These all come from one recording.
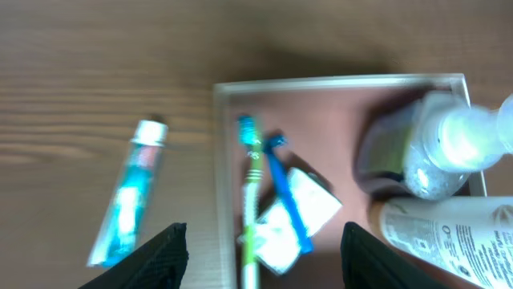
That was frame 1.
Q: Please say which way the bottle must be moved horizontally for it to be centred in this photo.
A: left
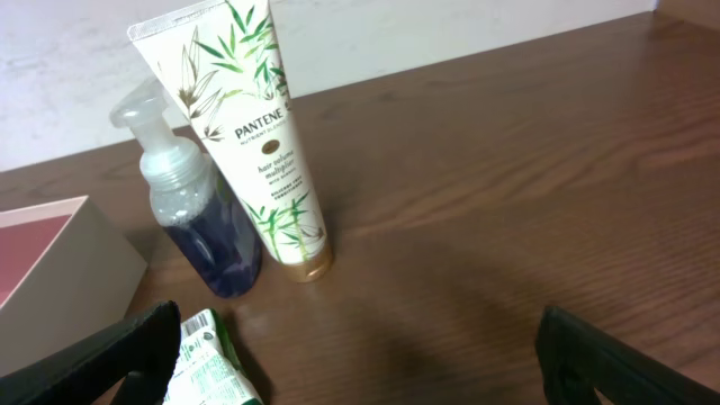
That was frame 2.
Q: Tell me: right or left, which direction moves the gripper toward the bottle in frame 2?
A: left
